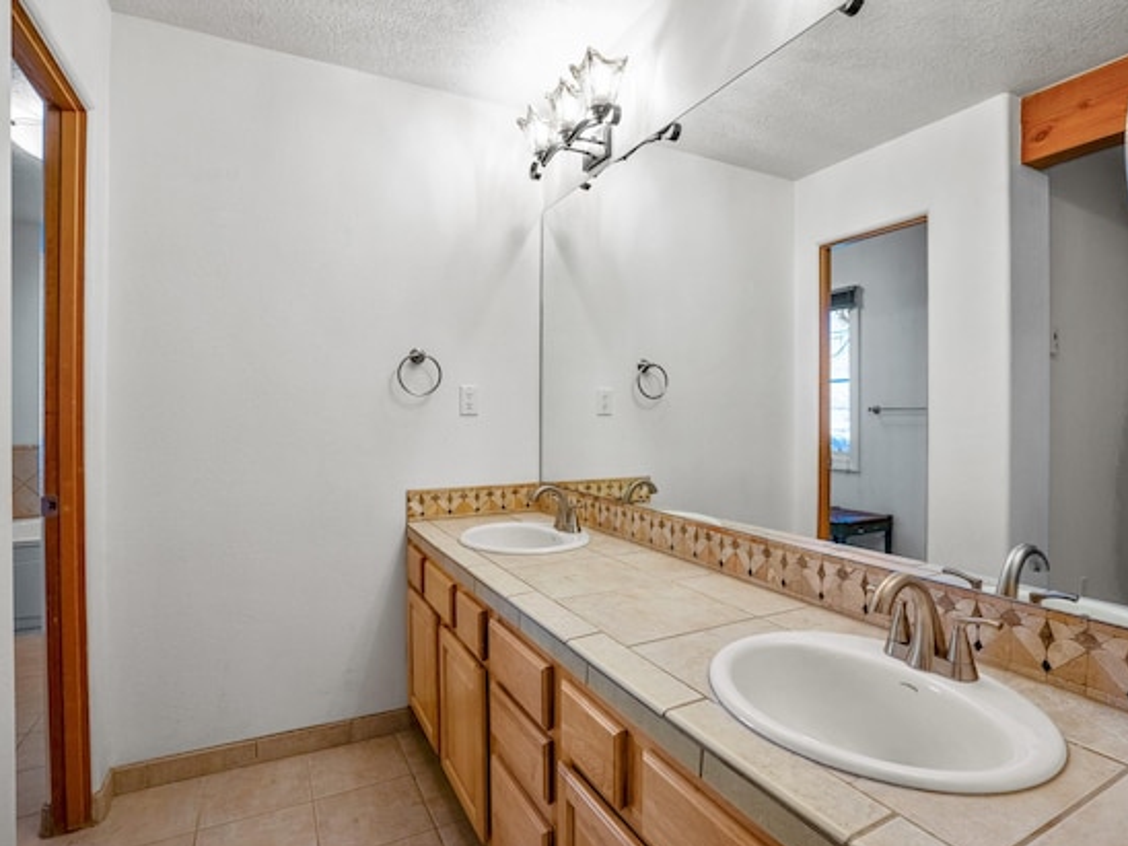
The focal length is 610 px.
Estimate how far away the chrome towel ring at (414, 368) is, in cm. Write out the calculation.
Edge pixels: (418, 348), (418, 399)
Actual span ≈ 18.8 cm
Apparent span = 399 − 348 = 51 px
Depth = focal length × actual span / apparent span = 610 × 18.8 / 51 = 224.9 cm
